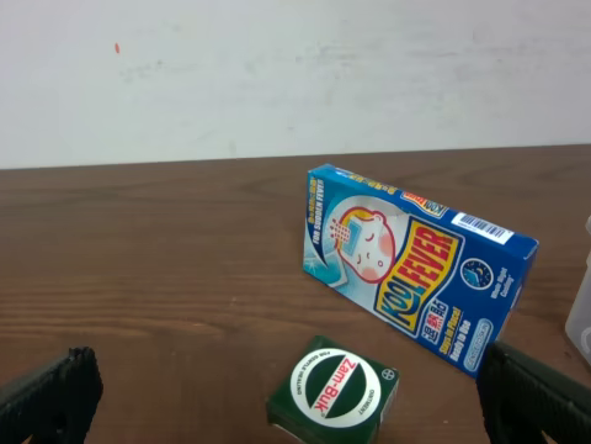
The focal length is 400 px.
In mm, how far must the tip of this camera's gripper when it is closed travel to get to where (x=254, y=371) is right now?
208

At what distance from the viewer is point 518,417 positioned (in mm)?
76

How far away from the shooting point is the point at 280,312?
1.108 feet

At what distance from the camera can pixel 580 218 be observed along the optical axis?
17.66 inches

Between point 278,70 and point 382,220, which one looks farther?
point 278,70

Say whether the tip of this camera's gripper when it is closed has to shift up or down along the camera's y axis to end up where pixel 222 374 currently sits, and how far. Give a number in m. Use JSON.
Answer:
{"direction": "down", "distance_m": 0.076}

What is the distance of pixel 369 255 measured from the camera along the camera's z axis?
316mm

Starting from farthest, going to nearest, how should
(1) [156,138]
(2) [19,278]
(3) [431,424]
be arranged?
(1) [156,138] → (2) [19,278] → (3) [431,424]

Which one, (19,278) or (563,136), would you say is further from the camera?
(563,136)

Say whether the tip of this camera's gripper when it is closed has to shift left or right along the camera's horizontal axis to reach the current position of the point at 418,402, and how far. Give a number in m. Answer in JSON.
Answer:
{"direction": "right", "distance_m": 0.086}

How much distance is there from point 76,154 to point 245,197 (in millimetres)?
285

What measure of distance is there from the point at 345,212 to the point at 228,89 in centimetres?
30.8

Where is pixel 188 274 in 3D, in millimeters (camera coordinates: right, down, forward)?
(-103, 51, 383)

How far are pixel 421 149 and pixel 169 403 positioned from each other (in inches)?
19.24

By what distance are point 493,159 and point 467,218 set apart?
1.218 feet

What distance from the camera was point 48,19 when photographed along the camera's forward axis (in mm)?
486

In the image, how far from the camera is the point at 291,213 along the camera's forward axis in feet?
1.552

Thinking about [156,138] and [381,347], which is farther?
[156,138]

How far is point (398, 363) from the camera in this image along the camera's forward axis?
29.3 cm

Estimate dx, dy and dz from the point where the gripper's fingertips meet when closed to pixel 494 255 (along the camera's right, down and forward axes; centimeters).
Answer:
(12.6, -1.3, 15.2)

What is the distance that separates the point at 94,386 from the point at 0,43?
1.932 feet

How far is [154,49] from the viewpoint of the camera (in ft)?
1.673

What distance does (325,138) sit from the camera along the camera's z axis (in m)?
0.583

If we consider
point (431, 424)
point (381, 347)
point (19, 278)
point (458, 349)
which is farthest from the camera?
point (19, 278)

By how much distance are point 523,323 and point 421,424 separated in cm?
13.2

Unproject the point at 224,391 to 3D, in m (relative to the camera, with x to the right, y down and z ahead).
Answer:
(-0.049, 0.117, 0.274)

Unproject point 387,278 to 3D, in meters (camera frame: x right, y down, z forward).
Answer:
(0.070, 0.043, 0.310)
